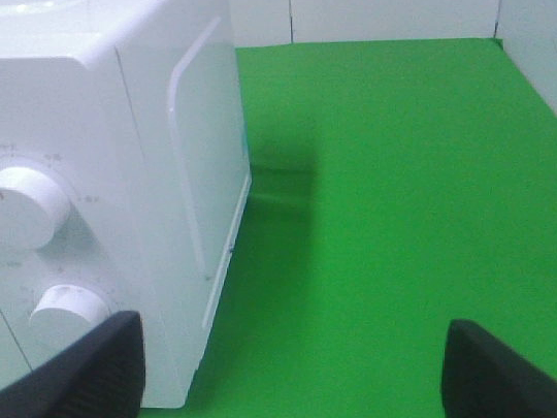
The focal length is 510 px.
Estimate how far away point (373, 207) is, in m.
0.526
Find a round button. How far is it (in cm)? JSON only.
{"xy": [21, 207], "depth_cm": 22.9}
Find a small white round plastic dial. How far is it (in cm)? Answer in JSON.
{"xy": [68, 311], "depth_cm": 26.4}
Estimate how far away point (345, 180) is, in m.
0.571
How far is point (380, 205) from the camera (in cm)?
52.8
